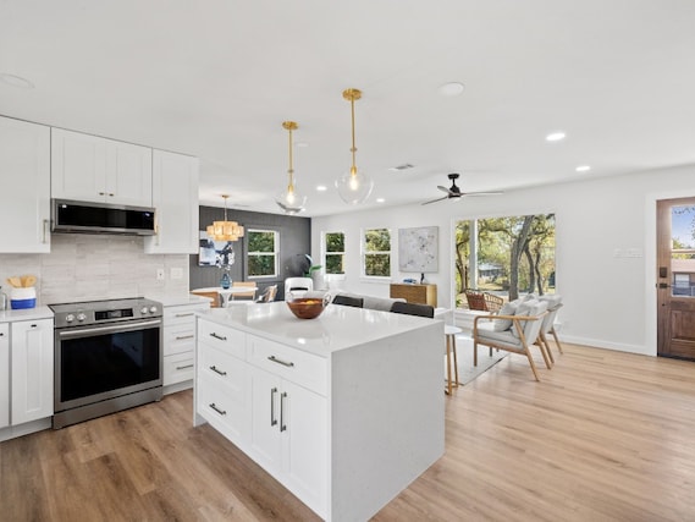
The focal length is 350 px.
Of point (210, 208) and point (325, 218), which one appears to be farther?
point (325, 218)

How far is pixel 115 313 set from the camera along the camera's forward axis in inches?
117

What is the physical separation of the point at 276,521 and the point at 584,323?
5.17m

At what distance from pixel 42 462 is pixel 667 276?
662cm

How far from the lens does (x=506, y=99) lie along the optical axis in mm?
2496

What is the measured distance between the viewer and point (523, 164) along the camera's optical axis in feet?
13.9

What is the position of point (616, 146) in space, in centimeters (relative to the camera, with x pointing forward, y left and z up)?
(353, -271, 116)

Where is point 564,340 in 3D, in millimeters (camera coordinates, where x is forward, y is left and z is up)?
(5357, -3320, -1210)

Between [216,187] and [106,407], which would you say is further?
[216,187]

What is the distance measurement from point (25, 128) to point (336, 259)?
22.2ft

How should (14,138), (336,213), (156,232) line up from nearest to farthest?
(14,138) < (156,232) < (336,213)

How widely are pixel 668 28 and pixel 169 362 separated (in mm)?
4218

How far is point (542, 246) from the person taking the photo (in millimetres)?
5795

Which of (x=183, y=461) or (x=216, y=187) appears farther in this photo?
(x=216, y=187)

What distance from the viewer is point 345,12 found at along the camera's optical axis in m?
1.62

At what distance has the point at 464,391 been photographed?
346cm

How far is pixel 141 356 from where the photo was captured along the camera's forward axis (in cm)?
315

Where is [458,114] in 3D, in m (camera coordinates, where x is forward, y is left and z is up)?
(2.75, -0.87, 1.15)

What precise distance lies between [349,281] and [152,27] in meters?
7.26

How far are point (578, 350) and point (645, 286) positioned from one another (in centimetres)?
119

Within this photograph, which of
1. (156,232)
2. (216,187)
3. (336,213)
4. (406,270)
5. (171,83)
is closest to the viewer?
(171,83)

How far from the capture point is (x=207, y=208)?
7.49 metres

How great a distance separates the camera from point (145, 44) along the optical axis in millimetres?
1863
